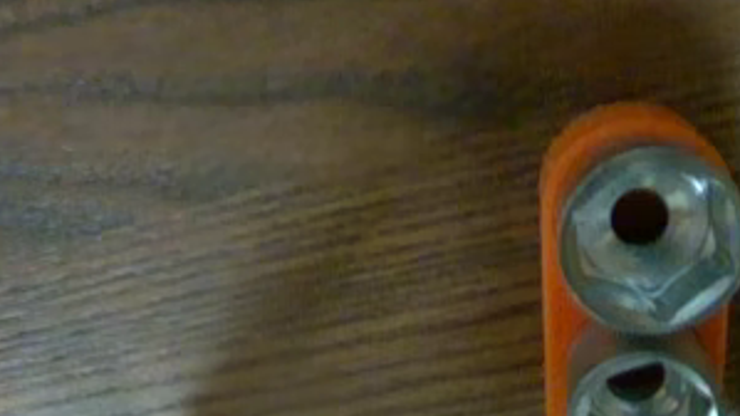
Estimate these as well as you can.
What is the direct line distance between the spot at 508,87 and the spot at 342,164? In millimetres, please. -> 20
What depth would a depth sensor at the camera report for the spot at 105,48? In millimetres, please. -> 92
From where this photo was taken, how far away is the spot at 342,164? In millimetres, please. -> 90
